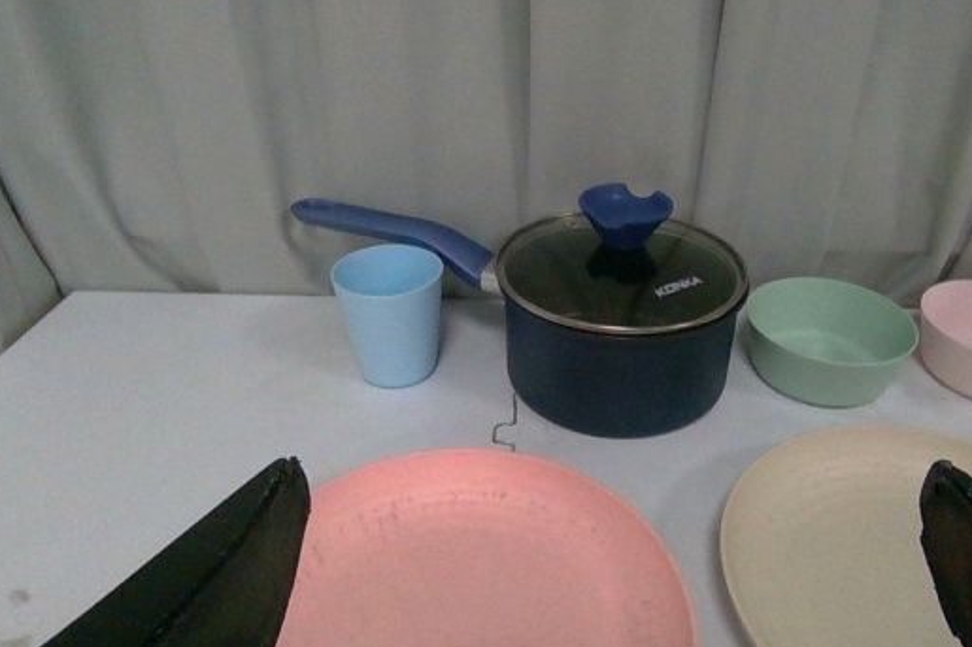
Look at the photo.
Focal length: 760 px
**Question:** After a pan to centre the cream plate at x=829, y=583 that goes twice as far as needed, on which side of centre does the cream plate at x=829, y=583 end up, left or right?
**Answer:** Left

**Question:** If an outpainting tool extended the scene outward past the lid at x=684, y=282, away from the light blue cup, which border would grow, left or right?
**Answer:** Right

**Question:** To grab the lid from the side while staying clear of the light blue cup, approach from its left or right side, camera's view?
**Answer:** Right

